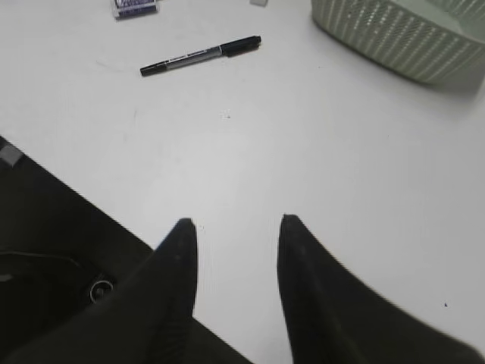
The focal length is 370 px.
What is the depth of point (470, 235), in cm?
35.1
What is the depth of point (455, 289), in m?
0.332
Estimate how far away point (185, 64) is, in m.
0.402
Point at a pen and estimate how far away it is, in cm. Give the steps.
Location: (199, 55)
Edges: (141, 74), (261, 41)
Apparent size = sqrt((261 - 141)**2 + (74 - 41)**2) = 124 px
True size ~ 13.5 cm
Depth = focal length * true size / apparent size = 370 * 13.5 / 124 = 40.3 cm
